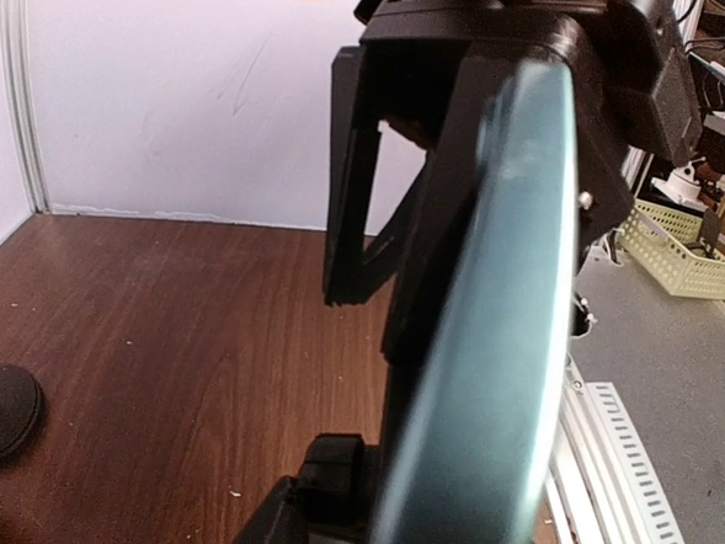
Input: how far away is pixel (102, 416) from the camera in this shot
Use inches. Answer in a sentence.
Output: Looking through the camera, pixel (102, 416) is about 12 in away.
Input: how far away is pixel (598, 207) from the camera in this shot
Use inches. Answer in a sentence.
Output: Looking through the camera, pixel (598, 207) is about 4 in away.
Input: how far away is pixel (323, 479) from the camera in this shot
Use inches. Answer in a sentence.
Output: Looking through the camera, pixel (323, 479) is about 3 in away.
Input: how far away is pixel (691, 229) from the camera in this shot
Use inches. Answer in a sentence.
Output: Looking through the camera, pixel (691, 229) is about 27 in away.
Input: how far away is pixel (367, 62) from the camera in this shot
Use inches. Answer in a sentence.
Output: Looking through the camera, pixel (367, 62) is about 4 in away.
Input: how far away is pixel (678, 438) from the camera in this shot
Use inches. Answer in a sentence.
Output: Looking through the camera, pixel (678, 438) is about 13 in away.
